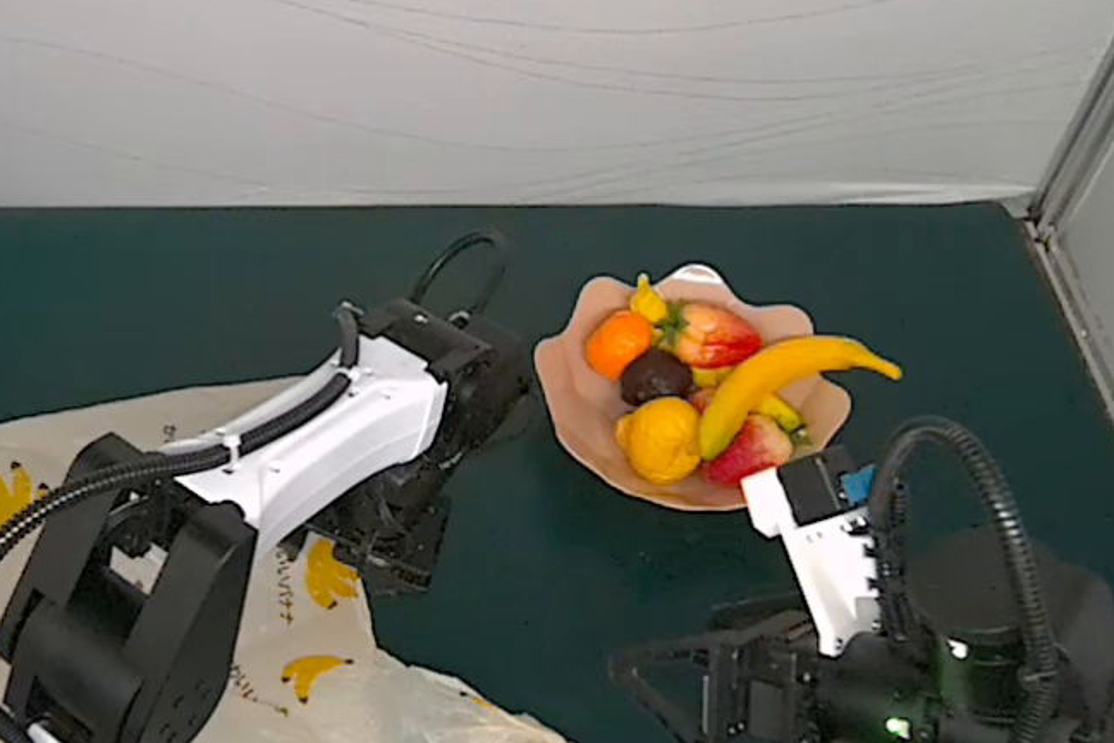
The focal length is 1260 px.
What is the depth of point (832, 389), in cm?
104.0
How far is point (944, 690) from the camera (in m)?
0.515
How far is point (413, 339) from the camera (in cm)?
71.6
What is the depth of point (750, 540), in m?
0.617
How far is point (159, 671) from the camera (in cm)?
53.8
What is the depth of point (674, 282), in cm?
111.3
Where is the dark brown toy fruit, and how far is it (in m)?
(659, 374), 1.055 m
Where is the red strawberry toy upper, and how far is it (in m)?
(710, 336), 1.041 m
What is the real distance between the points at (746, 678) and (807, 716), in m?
0.034
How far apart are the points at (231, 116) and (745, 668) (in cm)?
79.0
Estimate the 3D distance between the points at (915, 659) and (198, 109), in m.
0.823
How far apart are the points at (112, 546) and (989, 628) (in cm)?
38.2
